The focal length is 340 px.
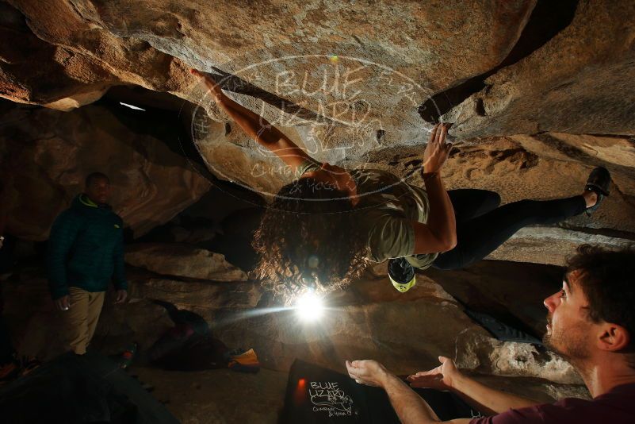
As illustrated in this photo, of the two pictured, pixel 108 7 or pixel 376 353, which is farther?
pixel 376 353

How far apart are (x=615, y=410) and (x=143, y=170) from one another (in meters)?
4.76

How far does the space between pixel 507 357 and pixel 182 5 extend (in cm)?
542

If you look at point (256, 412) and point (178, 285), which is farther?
point (178, 285)

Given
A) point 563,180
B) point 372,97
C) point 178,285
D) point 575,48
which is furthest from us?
point 178,285

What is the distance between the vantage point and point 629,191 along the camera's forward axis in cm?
278

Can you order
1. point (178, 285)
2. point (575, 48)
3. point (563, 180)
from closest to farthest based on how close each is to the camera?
point (575, 48) < point (563, 180) < point (178, 285)

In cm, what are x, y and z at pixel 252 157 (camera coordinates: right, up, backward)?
(-63, 53, -330)

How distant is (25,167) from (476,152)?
468cm

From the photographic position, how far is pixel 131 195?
4418mm

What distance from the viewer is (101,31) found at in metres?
1.85

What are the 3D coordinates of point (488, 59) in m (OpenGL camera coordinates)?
(0.71, 0.63, -1.40)

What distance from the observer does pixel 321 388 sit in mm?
4281

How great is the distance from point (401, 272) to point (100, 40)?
2.53 metres

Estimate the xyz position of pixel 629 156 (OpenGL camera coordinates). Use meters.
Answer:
(1.95, 0.34, -2.12)

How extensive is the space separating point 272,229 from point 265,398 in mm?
3020

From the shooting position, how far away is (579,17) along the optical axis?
4.16 feet

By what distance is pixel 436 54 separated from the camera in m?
1.40

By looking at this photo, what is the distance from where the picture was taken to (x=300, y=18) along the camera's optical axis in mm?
1328

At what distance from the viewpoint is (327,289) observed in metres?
2.15

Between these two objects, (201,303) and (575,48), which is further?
(201,303)

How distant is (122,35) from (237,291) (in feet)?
13.0

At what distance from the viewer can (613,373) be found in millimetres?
1310
